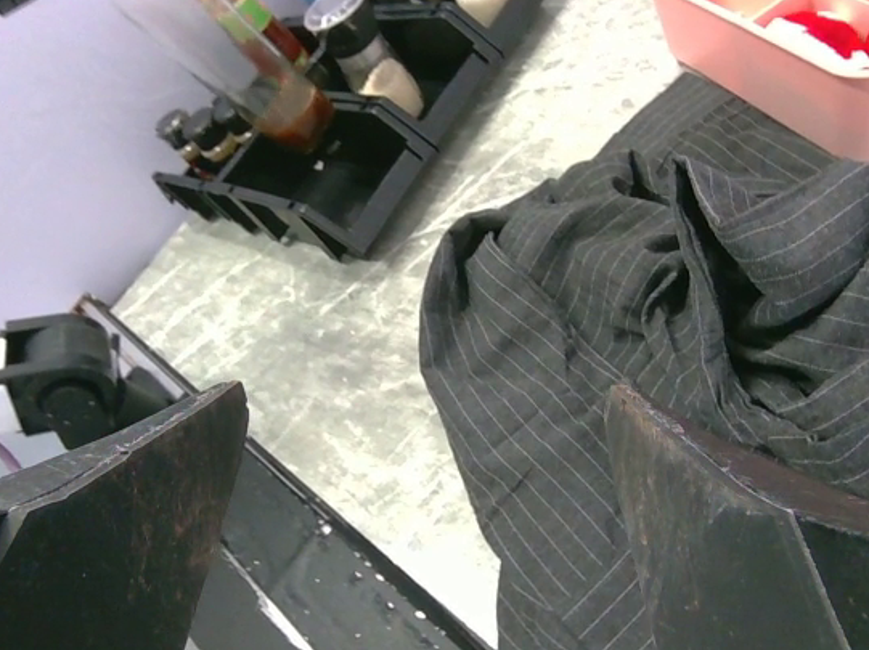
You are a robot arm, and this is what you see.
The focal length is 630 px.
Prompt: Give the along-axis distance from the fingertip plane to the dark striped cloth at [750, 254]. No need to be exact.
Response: About 0.11 m

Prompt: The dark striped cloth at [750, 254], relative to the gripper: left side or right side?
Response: Right

